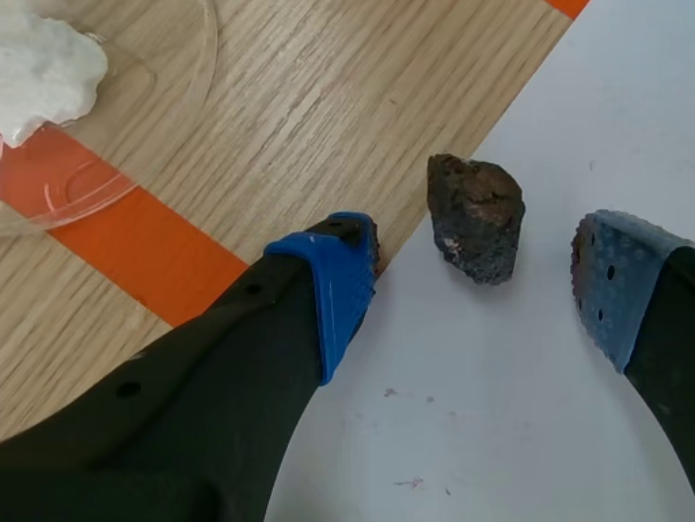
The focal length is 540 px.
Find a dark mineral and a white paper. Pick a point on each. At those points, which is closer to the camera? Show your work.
Dark mineral: pixel (473, 197), depth ~ 10.1 cm
White paper: pixel (675, 113), depth ~ 13.0 cm
Compare the depths: 10.1 < 13.0
Closer: dark mineral
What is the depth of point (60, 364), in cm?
11.2
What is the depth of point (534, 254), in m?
0.12
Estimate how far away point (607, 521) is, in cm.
10.9
